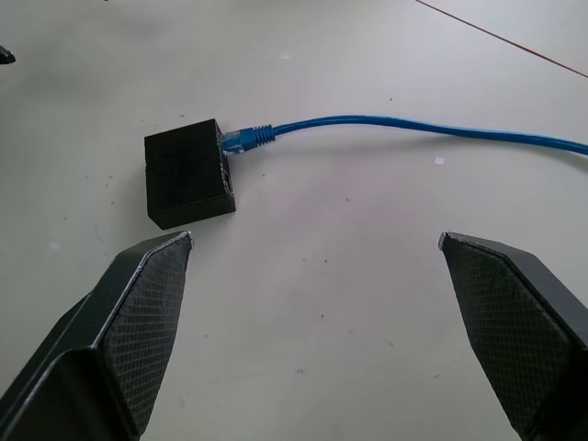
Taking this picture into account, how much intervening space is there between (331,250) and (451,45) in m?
0.169

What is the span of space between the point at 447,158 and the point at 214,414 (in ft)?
0.573

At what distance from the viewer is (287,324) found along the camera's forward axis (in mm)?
172

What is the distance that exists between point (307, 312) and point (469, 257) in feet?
0.326

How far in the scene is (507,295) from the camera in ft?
0.232

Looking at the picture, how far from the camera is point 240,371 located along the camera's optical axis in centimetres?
16.3

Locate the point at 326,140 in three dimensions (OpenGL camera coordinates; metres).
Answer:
(0.023, 0.049, -0.219)

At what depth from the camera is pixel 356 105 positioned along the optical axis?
0.748 feet

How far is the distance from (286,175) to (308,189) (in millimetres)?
16

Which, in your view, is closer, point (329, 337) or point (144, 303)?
point (144, 303)

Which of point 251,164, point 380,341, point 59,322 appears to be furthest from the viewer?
point 251,164

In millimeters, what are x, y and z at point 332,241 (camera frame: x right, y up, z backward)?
(22, -11, -189)

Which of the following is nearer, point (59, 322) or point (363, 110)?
point (59, 322)

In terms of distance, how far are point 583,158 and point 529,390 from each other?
7.01 inches

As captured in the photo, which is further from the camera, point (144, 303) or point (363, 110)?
point (363, 110)

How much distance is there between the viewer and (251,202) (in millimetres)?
207

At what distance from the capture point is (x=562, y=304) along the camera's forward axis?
62 mm

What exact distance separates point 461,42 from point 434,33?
0.020 meters

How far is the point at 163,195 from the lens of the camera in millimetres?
195

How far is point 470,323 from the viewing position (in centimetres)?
8.7

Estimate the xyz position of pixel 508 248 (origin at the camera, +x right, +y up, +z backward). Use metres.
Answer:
(0.047, -0.006, -0.078)

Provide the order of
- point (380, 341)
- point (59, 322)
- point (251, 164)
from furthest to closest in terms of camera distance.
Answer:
point (251, 164)
point (380, 341)
point (59, 322)

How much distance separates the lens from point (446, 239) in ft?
0.326
